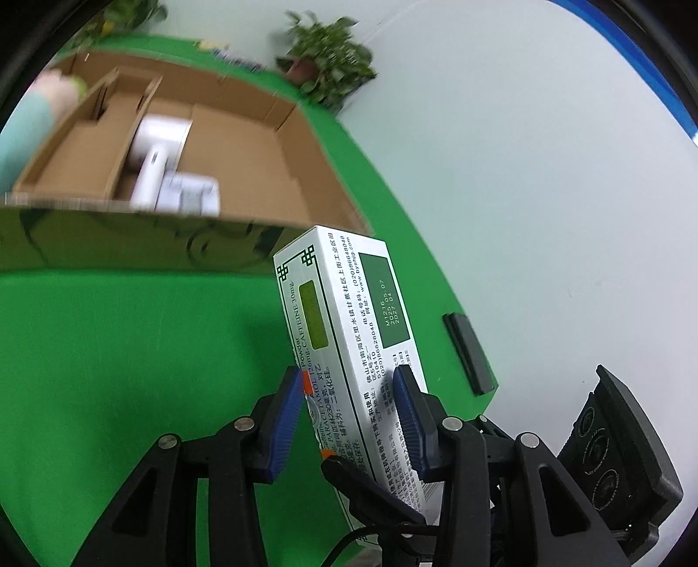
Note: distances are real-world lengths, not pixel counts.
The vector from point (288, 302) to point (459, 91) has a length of 82.5 centimeters.
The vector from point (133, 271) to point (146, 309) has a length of 3.4 centimeters.
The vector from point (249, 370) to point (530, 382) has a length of 60.4 centimeters.
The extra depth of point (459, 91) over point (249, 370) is 36.0 centimeters.
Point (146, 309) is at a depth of 15.5 centimeters.
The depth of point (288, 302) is 12.9 centimeters.
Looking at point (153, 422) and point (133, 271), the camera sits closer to point (153, 422).
